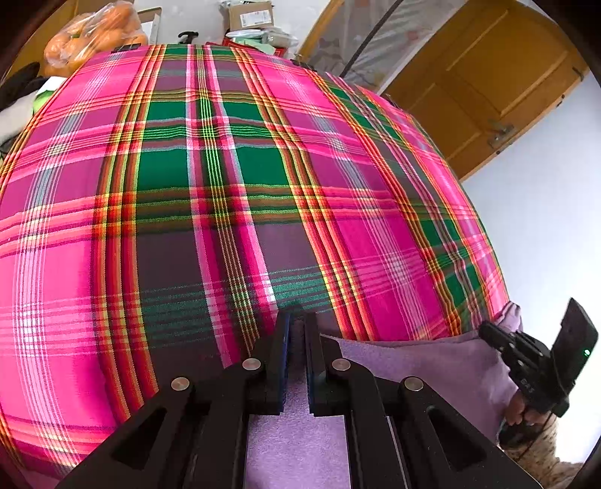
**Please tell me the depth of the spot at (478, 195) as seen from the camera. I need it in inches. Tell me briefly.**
From where the picture was taken, the spot at (478, 195) is about 41.2 in away.

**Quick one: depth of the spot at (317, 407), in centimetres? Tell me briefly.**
The range from the camera to the spot at (317, 407) is 6.6 cm.

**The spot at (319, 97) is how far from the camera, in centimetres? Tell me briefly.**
Looking through the camera, the spot at (319, 97) is about 27.0 cm away.

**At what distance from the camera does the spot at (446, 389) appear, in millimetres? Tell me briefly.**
The spot at (446, 389) has a depth from the camera of 148 mm.

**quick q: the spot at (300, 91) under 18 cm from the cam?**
Nope

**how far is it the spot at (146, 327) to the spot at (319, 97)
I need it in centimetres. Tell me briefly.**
Going straight from the spot at (146, 327) to the spot at (319, 97) covers 33.3 cm.

